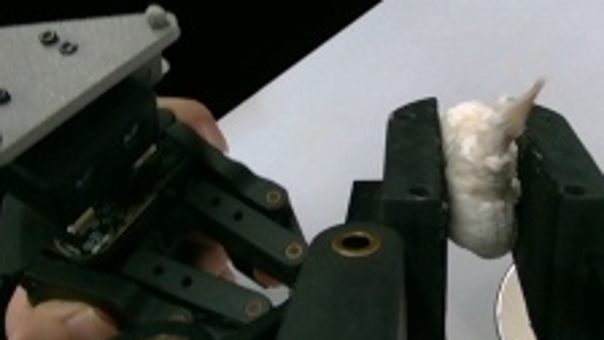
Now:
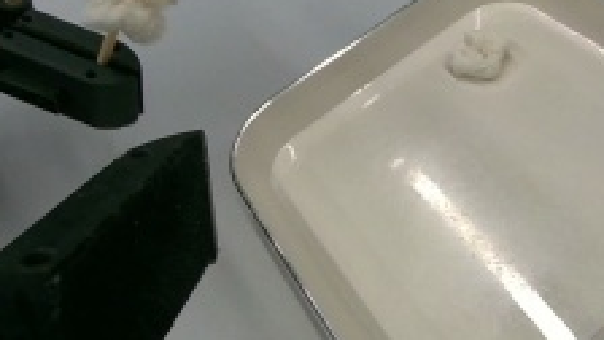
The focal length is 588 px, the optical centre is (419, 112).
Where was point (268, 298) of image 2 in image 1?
out of view
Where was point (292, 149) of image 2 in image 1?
hidden
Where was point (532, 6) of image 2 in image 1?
out of view
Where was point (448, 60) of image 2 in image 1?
out of view
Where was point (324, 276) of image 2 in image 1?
out of view
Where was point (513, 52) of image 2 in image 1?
out of view
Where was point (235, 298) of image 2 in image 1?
out of view
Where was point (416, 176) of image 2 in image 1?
out of view
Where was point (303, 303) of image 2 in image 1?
out of view
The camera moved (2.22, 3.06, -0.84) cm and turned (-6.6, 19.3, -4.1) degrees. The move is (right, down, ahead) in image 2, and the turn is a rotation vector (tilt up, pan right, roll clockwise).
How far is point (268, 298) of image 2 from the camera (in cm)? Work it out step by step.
In image 1: out of view, so can't triangulate
Depth ≈ 19.7 cm
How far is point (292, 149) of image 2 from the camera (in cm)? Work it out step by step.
In image 1: hidden, so can't triangulate
Depth ≈ 23.6 cm
